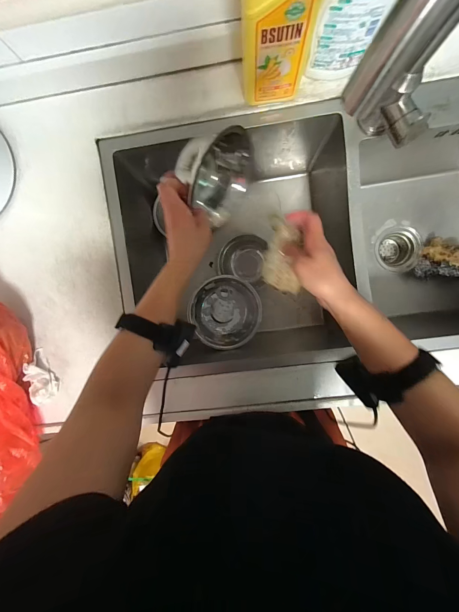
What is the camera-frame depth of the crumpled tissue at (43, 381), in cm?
48.7
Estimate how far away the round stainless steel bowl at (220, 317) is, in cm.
56.9
